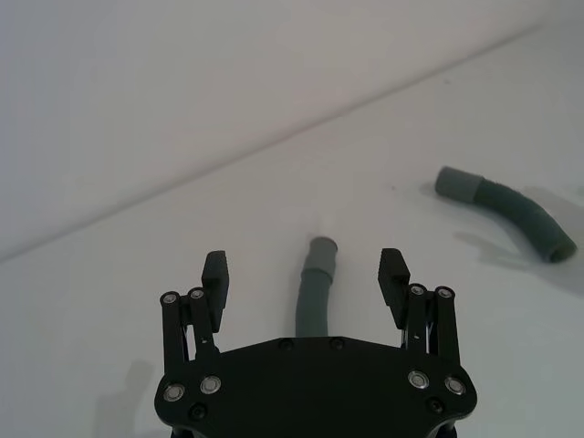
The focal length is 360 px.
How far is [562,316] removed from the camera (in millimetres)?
267

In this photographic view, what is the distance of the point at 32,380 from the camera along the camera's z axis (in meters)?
0.232

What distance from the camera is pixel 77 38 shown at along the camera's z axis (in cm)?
26.2

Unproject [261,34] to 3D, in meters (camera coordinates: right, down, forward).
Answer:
(-0.030, -0.186, 0.356)

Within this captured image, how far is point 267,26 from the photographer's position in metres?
0.356

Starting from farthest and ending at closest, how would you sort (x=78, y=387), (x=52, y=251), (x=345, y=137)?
1. (x=345, y=137)
2. (x=52, y=251)
3. (x=78, y=387)

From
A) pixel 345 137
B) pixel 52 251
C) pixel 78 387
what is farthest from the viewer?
pixel 345 137

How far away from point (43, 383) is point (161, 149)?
0.713 ft

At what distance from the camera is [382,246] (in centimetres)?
32.1

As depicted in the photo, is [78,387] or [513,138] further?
[513,138]

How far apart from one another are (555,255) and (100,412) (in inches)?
14.25

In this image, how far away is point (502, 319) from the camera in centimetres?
26.6

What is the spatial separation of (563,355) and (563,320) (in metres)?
0.031

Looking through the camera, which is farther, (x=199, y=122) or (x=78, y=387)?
(x=199, y=122)

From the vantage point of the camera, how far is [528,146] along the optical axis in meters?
0.449

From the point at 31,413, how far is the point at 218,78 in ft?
0.997

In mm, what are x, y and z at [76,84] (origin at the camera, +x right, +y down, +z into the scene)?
(-168, -106, 277)

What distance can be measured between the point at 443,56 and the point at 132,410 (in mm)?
636

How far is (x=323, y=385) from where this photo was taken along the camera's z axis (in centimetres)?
9.5

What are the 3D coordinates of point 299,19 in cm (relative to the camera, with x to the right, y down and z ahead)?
(0.9, -21.2, 37.6)

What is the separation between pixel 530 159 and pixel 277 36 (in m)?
0.328

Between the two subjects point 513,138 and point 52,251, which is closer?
point 52,251

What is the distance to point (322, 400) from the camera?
0.297 feet
